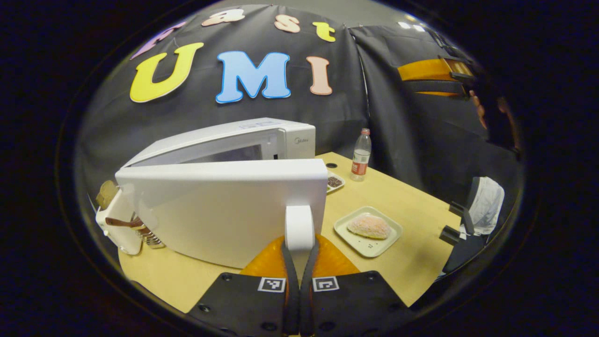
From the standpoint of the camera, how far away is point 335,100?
32.35 inches

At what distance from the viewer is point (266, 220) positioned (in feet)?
0.43

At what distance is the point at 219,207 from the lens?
0.12 m

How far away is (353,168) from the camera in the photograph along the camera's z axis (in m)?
0.59

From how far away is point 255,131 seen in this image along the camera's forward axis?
0.897 feet

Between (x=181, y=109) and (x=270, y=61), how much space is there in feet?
1.56

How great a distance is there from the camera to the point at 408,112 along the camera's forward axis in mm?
667

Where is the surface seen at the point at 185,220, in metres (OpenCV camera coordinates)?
(-0.140, 0.068, 0.134)

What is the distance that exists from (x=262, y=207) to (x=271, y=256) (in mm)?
51

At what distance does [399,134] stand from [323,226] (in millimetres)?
802

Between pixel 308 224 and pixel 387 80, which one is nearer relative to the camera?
pixel 308 224

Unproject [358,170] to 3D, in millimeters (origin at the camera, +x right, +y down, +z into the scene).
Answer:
(240, -5, 574)

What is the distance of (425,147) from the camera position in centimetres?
66.4

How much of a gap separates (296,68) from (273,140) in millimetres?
619

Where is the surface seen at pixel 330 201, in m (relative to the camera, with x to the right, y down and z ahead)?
(0.101, 0.112, 0.477)

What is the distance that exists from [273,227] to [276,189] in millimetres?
50

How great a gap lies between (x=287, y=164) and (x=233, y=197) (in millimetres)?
58

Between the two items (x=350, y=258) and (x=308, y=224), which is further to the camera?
(x=350, y=258)

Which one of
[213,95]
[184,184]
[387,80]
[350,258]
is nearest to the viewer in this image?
[184,184]

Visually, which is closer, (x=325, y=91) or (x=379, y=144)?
(x=325, y=91)

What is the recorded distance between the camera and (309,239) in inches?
3.92

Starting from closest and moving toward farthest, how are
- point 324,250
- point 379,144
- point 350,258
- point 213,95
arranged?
point 324,250, point 350,258, point 213,95, point 379,144

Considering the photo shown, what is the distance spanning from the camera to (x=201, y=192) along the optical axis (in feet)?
0.39
